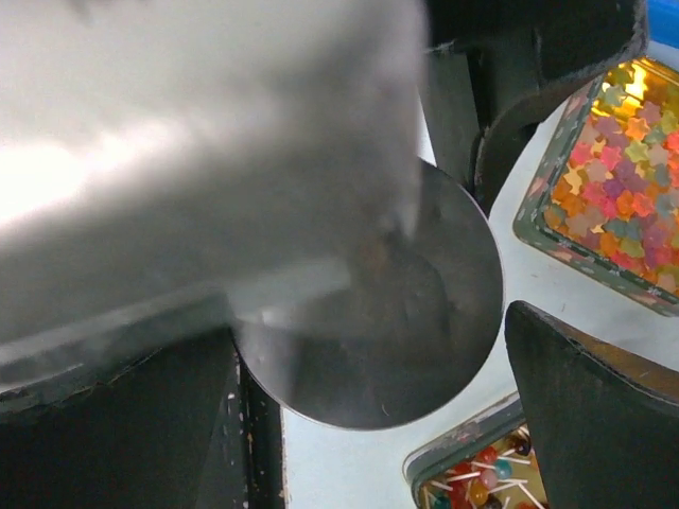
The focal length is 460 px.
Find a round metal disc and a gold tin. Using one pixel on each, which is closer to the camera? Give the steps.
Round metal disc: pixel (367, 355), depth ~ 13.0 cm
Gold tin: pixel (645, 207), depth ~ 39.4 cm
Depths: 13.0 < 39.4
Closer to the camera: round metal disc
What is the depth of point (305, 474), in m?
0.360
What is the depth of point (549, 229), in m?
0.346
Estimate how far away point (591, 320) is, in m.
0.395
